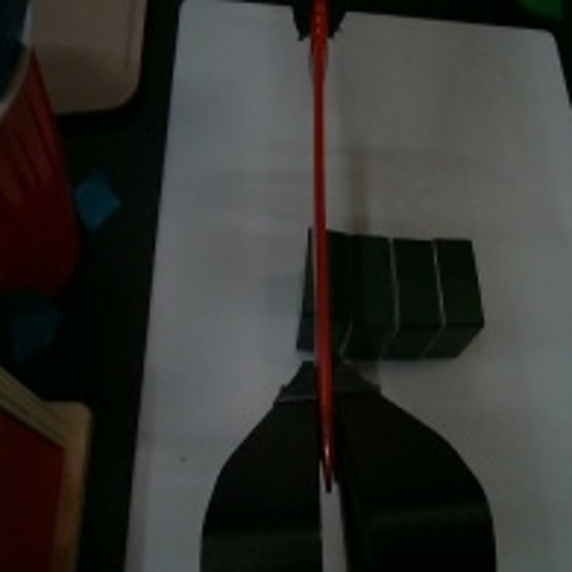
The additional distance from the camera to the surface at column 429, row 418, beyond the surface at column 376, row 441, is 13.8 cm.
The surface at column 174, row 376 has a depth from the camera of 22.7 cm.
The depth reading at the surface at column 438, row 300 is 20.4 cm.
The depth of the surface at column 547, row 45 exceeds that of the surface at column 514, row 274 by 5.9 cm.
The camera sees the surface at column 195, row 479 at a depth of 21.2 cm.
